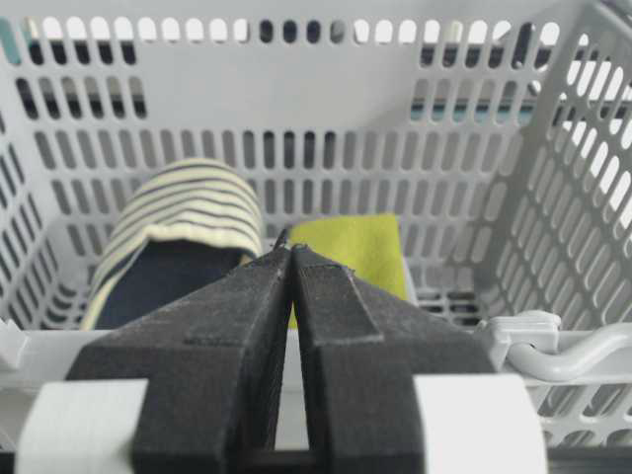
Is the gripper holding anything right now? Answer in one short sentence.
No, the gripper doesn't appear to be holding anything.
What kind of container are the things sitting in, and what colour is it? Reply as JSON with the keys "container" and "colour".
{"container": "plastic basket with slotted sides", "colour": "grey"}
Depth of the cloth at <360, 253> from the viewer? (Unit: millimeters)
The camera is 425mm from the cloth at <360, 253>.
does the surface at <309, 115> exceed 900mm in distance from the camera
no
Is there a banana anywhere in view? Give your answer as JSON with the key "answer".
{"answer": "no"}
